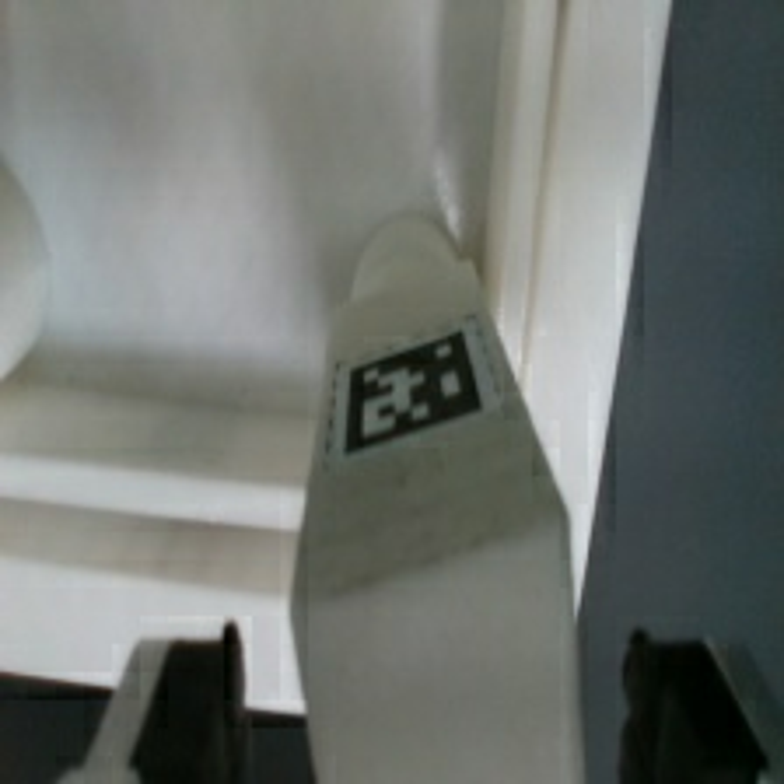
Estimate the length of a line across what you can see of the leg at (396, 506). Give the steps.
True size ≈ 3.4 cm
Endpoints: (306, 512), (558, 496)
Apparent size = √((558 − 306)² + (512 − 496)²) = 253 px
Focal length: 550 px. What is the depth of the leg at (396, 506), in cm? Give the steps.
Depth = focal length × true size ÷ apparent size = 550 × 3.4 ÷ 253 = 7.4 cm
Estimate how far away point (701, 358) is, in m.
0.160
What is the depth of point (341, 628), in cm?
6.8
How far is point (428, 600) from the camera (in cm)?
6.8
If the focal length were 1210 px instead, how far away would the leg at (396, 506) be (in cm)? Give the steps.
Depth = focal length × true size ÷ apparent size = 1210 × 3.4 ÷ 253 = 16.3 cm
